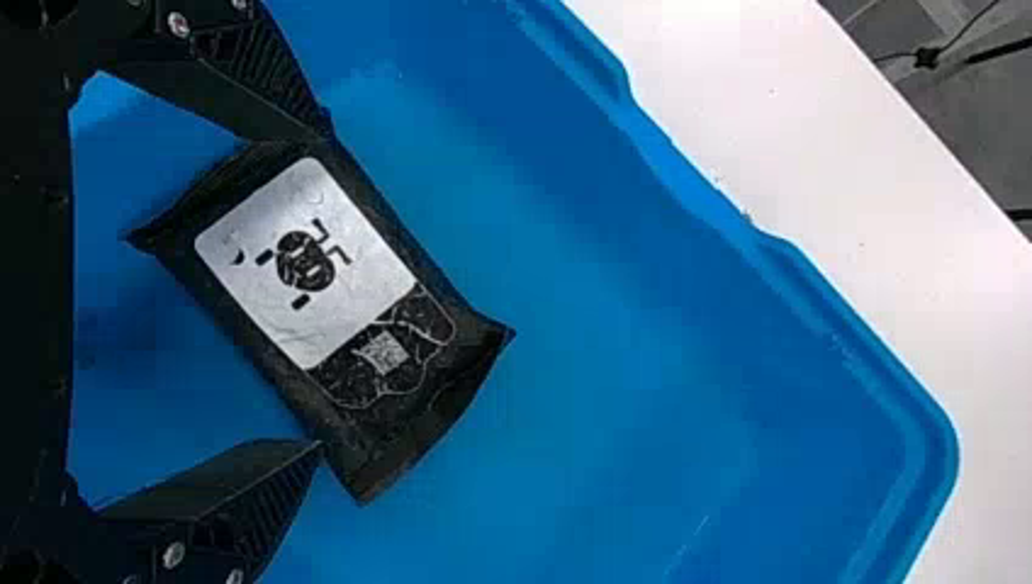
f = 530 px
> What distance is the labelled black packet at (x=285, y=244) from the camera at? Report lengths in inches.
7.9 inches
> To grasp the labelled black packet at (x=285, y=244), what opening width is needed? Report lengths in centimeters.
7.7 centimeters
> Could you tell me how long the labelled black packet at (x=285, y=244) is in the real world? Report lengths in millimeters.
135 millimeters
